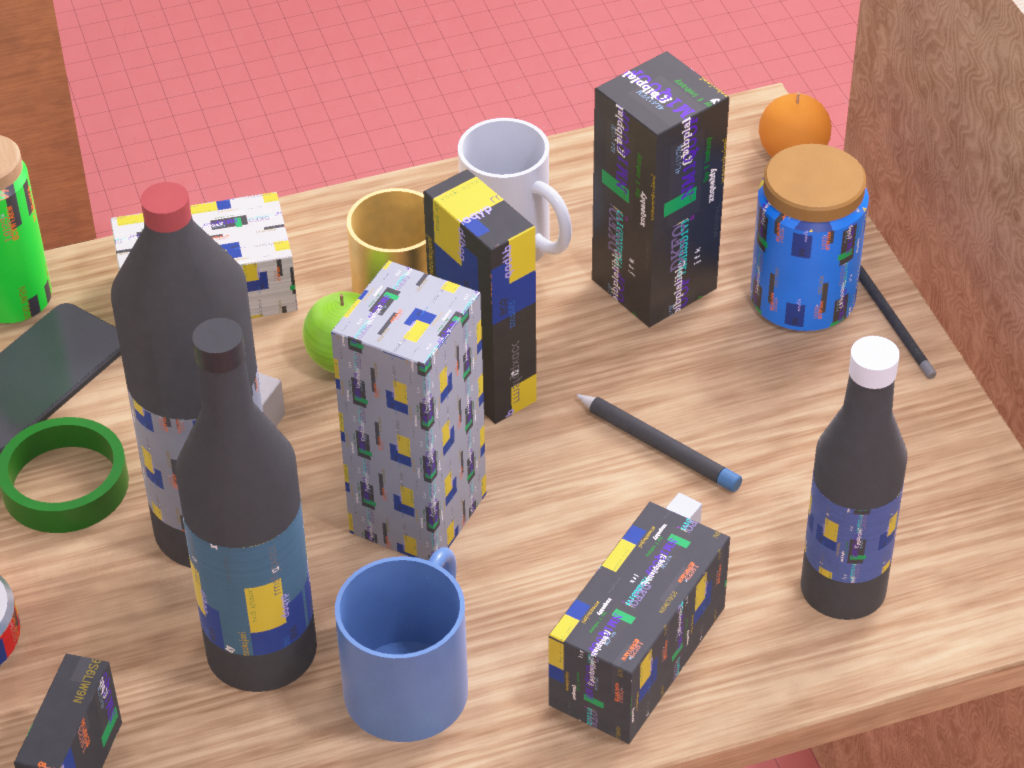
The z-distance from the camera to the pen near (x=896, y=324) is 185 cm.
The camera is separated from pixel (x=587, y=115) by 347 cm.
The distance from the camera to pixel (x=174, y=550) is 170 cm.
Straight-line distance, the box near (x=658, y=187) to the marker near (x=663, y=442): 19 cm.
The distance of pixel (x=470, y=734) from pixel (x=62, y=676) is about 27 cm.
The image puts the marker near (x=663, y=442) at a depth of 176 cm.
